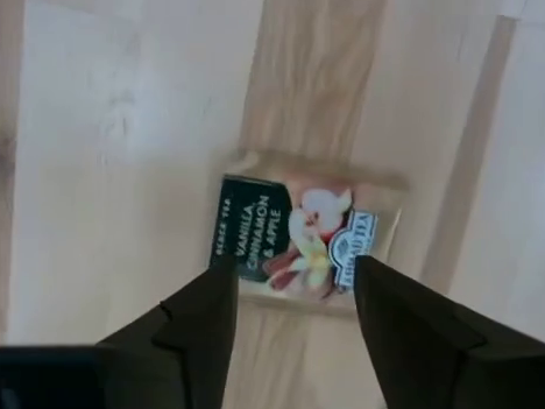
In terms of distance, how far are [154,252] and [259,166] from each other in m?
0.058

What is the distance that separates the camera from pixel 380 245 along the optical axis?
16.6cm

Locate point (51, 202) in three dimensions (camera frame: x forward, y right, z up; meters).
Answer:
(0.153, -0.091, 0.001)

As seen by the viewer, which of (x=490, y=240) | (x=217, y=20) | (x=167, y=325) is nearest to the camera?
(x=167, y=325)

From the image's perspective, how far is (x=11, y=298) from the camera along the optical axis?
0.529ft

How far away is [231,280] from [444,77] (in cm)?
12.1

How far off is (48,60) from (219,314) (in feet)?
0.409

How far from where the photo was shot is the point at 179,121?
0.150 meters

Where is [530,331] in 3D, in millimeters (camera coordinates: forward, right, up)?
(180, 123, -61)

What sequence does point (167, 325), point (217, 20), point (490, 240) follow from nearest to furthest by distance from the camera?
point (167, 325) < point (217, 20) < point (490, 240)

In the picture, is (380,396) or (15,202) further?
(380,396)

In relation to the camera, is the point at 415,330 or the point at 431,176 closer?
the point at 415,330

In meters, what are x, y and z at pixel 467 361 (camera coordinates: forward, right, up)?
(0.056, 0.029, -0.024)

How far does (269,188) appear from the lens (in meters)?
0.156

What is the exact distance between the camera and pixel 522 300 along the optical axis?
17.7 centimetres

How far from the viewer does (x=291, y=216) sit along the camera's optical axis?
0.160 m

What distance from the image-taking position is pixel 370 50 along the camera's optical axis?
0.149 m

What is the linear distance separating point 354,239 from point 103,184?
10.8cm

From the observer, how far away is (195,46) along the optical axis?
144 millimetres

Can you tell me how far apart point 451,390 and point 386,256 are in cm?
10.9

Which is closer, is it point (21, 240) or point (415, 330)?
point (415, 330)

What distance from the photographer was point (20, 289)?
6.32 inches

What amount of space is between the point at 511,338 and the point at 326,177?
10.3 cm
